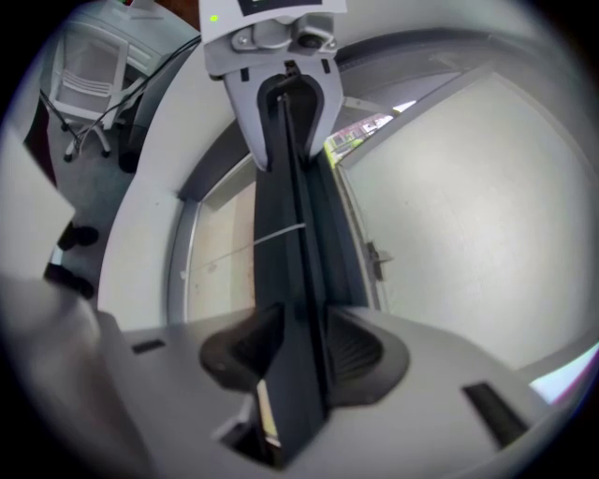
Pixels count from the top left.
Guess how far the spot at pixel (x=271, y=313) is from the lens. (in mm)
Around 90 millimetres
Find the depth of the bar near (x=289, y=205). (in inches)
Around 5.8 inches
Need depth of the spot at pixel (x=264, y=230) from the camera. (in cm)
Around 17.5 centimetres
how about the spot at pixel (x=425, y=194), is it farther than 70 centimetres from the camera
No
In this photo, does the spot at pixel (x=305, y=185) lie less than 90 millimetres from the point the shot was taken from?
No
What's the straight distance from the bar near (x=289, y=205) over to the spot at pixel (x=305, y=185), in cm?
Around 3.0 centimetres
